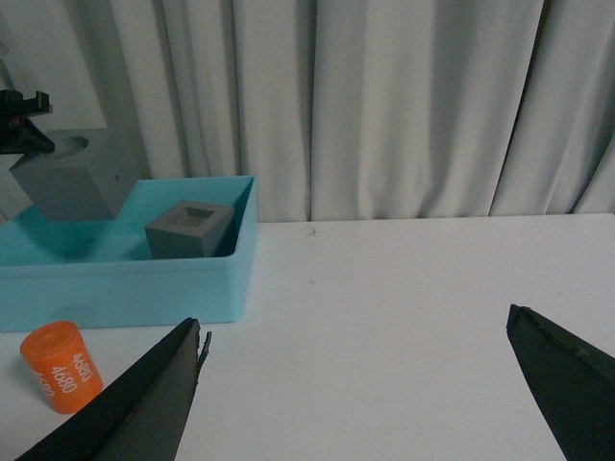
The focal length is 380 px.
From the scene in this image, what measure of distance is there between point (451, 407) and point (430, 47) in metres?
0.47

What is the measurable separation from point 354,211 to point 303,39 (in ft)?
0.95

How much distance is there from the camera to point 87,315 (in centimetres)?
45.4

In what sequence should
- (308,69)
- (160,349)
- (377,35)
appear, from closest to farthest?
(160,349), (377,35), (308,69)

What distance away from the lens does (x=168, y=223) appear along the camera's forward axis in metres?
0.52

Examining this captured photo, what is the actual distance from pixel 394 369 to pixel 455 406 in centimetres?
6.8

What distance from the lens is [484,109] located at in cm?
57.3

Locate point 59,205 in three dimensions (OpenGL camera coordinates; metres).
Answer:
(-0.289, 0.035, -0.440)

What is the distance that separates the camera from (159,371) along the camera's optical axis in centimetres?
7.8

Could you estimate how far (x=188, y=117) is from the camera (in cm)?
57.8

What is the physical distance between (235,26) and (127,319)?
403 mm

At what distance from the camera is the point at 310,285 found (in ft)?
1.75

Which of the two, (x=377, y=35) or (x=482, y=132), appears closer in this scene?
(x=377, y=35)

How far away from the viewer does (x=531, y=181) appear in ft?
2.11

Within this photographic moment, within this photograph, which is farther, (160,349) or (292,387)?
(292,387)

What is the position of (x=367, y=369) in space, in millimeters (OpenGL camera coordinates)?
(63, -144, -410)

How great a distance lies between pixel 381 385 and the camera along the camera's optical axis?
1.284 feet

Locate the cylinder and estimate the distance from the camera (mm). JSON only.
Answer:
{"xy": [61, 367], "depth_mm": 339}
